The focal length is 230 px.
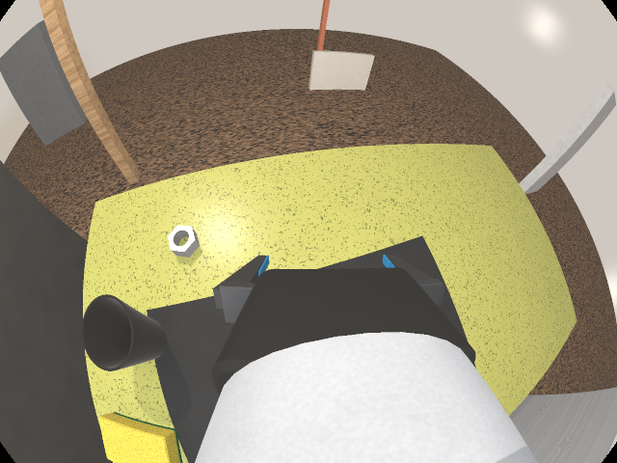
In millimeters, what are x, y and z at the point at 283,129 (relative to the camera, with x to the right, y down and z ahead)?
(-175, -724, 1542)

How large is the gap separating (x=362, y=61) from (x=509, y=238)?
79.40 inches

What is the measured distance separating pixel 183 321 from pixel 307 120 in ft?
5.499

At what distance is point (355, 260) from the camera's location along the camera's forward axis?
31.4 centimetres

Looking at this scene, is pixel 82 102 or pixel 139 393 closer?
pixel 139 393

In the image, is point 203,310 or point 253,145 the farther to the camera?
point 253,145

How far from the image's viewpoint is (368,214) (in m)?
0.353

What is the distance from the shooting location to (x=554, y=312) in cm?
29.4

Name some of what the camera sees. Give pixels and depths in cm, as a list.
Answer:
- cup (115, 335): 19.3 cm
- sponge (147, 431): 15.1 cm
- nut (178, 236): 29.5 cm

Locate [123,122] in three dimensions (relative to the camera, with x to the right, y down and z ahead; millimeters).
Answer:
(-1747, -1036, 1535)

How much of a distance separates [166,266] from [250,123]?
5.044 feet

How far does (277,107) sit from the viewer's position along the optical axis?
1673 millimetres

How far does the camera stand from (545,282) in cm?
32.7

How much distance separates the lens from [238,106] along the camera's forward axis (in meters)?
1.653

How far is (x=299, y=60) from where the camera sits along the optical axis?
221.5 centimetres

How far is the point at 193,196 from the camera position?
339 mm

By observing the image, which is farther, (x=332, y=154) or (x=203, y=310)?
(x=332, y=154)

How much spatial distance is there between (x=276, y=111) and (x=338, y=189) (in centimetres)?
157.6
